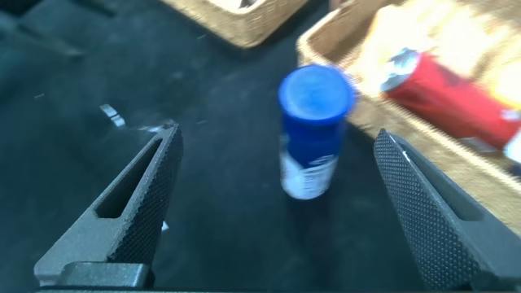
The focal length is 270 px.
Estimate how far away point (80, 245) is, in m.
0.071
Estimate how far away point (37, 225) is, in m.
0.340
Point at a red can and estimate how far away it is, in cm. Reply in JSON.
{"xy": [438, 94], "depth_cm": 25.6}
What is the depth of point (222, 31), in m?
0.445
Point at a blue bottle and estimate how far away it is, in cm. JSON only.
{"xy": [315, 90], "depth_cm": 17.2}
